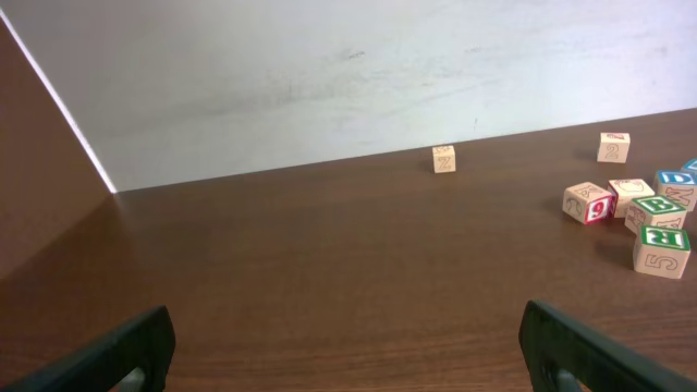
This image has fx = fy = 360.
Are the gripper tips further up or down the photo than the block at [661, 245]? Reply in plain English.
The gripper tips are further down in the photo.
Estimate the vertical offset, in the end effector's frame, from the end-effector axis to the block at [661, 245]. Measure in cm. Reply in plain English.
You'd move 8.7 centimetres down.
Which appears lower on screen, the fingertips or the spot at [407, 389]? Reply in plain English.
In the photo, the spot at [407, 389] appears lower than the fingertips.
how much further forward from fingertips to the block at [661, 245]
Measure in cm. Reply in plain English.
Around 16.5 centimetres to go.
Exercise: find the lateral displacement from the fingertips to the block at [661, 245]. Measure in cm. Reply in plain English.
25.1 centimetres right, roughly.
